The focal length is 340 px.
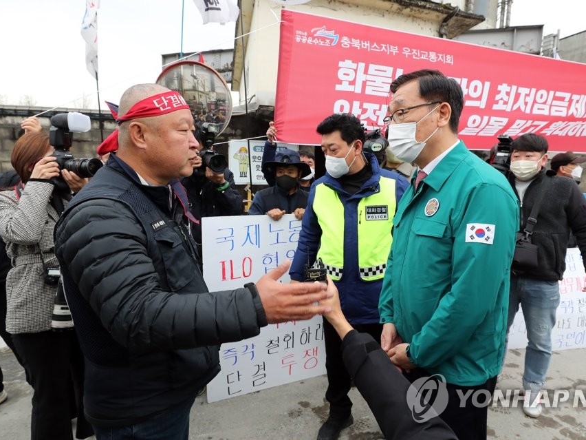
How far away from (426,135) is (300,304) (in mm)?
979

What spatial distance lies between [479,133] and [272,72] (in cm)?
475

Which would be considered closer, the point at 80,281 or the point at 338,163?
the point at 80,281

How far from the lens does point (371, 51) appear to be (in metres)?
3.84

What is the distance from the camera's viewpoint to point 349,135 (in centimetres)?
236

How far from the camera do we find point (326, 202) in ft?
7.66

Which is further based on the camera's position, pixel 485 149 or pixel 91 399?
pixel 485 149

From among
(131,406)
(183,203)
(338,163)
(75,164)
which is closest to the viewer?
(131,406)

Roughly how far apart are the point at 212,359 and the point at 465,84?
4.38 m

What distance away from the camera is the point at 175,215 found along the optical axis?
4.71 feet

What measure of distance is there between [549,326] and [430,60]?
10.4 feet

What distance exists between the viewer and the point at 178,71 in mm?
2873

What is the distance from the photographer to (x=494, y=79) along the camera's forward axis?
14.0 feet

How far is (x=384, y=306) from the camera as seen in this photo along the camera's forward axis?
5.76 ft

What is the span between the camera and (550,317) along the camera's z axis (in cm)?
253

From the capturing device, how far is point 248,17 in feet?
27.9

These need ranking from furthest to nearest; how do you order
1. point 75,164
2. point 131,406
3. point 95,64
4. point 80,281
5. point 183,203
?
point 95,64, point 75,164, point 183,203, point 131,406, point 80,281

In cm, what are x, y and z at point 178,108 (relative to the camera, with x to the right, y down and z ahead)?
(-43, -42, 132)

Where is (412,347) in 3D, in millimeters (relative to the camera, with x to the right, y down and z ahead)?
(489, 520, 1382)

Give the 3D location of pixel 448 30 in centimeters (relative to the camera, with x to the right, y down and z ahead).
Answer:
(372, -453, 805)

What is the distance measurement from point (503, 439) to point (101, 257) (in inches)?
113

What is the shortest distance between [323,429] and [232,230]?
1608 millimetres

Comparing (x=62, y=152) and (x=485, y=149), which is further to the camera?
(x=485, y=149)
